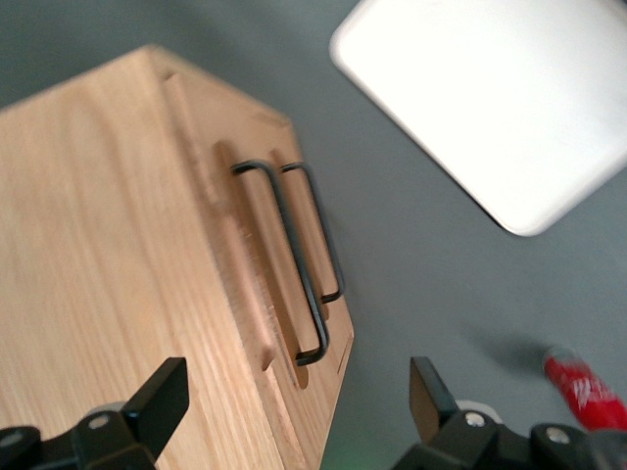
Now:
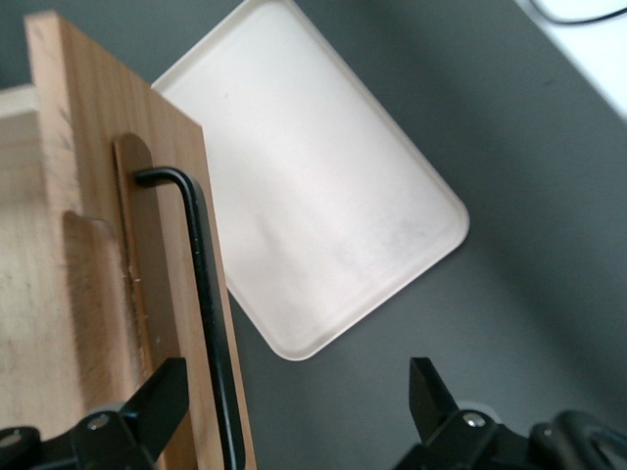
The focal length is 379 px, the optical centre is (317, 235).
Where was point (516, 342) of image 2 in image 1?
out of view
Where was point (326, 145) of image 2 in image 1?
[551, 38]
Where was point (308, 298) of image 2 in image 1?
[535, 185]
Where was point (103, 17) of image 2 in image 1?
out of view
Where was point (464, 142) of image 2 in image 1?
out of view
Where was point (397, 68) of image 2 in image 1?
out of view
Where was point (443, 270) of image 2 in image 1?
out of view
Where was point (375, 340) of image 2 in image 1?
[602, 216]
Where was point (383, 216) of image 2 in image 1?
[612, 101]
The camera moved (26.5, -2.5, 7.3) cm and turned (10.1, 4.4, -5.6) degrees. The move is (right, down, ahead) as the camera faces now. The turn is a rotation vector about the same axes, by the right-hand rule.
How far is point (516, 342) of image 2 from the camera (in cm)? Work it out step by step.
Match in image 1: out of view, so can't triangulate
Estimated depth: about 41.6 cm
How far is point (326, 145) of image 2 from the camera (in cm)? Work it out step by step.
Match in image 1: (551, 38)
Lens distortion: small
Without the rotation = (551, 38) rotated by (-10.1, -4.4, 5.6) degrees = (512, 142)
Disparity in x = 512 - 326 = 186 px
Pixels from centre = 512 - 317 = 195 px
Depth = (focal length * move right - pixels from centre * move ahead) / disparity = (379 * 26.5 - 195 * 7.3) / 186 = (10043.5 - 1423.5) / 186 = 8620 / 186 = 46.3 cm
